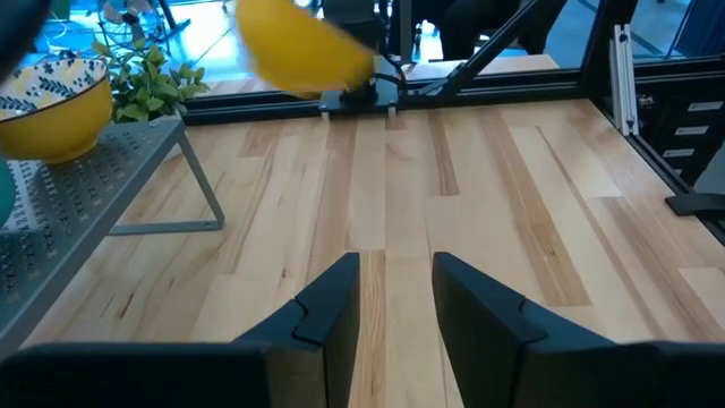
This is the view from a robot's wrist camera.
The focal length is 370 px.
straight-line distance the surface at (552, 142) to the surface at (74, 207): 52.0 centimetres
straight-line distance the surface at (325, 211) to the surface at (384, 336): 17.3 centimetres
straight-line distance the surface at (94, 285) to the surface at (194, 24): 432.9 centimetres
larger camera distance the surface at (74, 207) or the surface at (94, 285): The surface at (94, 285)
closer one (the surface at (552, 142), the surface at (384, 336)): The surface at (384, 336)
